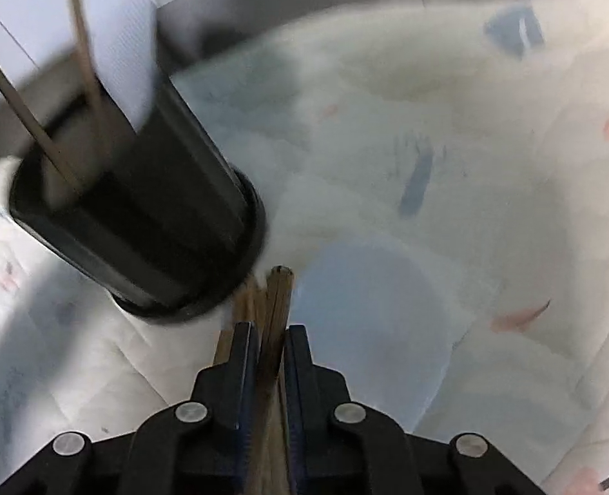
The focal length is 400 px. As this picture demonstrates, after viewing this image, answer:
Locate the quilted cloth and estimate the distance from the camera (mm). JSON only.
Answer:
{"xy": [555, 171], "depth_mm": 187}

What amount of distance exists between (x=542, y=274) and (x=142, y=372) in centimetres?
22.1

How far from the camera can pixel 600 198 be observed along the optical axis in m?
0.17

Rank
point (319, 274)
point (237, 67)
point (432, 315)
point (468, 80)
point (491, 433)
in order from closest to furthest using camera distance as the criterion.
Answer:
point (491, 433) → point (432, 315) → point (319, 274) → point (468, 80) → point (237, 67)

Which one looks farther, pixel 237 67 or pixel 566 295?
pixel 237 67

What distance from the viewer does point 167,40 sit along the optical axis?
0.24 m

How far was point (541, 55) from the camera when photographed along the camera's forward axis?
0.717 feet

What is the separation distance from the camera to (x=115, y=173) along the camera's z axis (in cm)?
13.7

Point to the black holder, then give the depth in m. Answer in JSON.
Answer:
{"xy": [136, 197], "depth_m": 0.149}

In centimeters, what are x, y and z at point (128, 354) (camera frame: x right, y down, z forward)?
(-10.5, 6.7, 21.7)

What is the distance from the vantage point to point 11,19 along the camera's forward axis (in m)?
0.21

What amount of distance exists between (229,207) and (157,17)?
15.4 centimetres

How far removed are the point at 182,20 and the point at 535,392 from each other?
30.2cm

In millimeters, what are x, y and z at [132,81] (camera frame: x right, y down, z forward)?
(-84, -82, 169)

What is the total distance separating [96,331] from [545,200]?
0.28 meters

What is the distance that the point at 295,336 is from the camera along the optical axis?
0.374ft

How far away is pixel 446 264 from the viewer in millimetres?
187

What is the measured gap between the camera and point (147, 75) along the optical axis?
0.16 meters

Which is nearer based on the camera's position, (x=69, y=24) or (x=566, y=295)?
(x=566, y=295)
